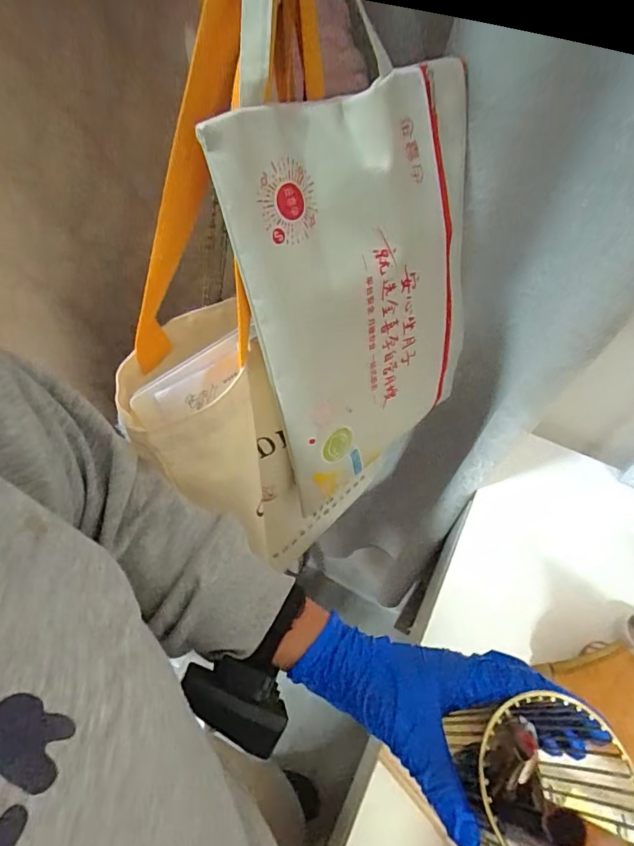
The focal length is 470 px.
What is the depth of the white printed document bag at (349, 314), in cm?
39.2
